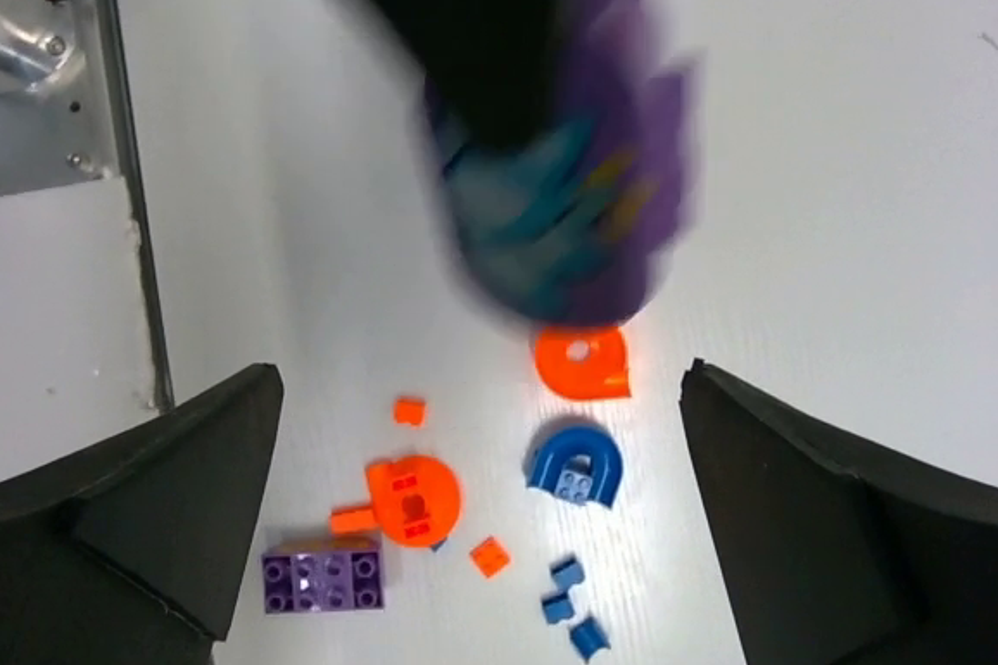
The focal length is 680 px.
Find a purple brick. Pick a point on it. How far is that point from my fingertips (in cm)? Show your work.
Where the fingertips would meet: at (479, 378), depth ≈ 14.9 cm
Purple brick: at (328, 574), depth ≈ 34.7 cm
Ahead = object depth - fingertip depth = 34.7 - 14.9 = 19.8 cm
Right of the fingertips ≈ -8.1 cm
Down from the fingertips ≈ 13.0 cm
Straight-line distance = sqrt(ahead^2 + right^2 + down^2) = sqrt(19.8^2 + (-8.1)^2 + 13.0^2) = 25.0 cm
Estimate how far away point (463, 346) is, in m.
0.366
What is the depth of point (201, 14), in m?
0.369
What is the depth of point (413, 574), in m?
0.367
